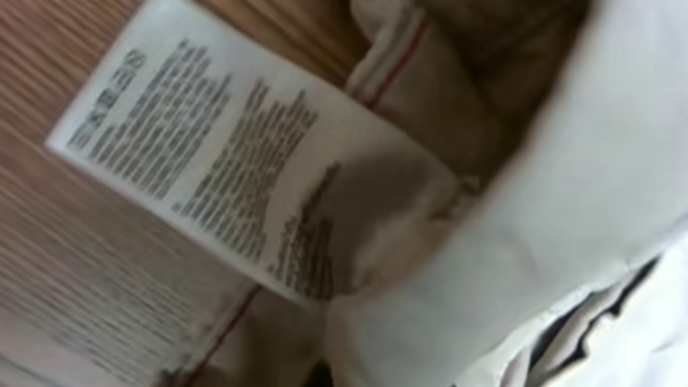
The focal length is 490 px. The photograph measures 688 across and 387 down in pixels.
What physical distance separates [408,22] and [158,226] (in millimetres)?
127

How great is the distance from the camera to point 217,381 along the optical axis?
0.678 ft

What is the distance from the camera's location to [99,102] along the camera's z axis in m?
0.19

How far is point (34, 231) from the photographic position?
19.4cm

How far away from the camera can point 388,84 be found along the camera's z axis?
0.636ft

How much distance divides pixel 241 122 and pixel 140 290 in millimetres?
78

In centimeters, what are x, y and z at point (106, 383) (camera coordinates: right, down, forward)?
(-9.5, 7.7, 20.3)

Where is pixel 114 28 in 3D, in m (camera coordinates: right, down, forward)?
(-0.084, -0.061, 0.191)

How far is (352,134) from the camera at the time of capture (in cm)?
19.6

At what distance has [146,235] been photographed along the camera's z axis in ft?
0.65

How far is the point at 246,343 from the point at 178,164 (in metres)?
0.08

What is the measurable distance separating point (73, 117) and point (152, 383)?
0.11 meters

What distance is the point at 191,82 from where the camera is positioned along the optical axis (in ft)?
0.65

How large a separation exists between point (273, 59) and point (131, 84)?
5.4 cm

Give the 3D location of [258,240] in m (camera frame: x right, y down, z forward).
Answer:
(-0.034, 0.019, 0.204)

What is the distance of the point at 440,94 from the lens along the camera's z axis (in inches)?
7.70

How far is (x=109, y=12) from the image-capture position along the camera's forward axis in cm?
19.1

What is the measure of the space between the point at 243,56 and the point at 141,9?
39mm
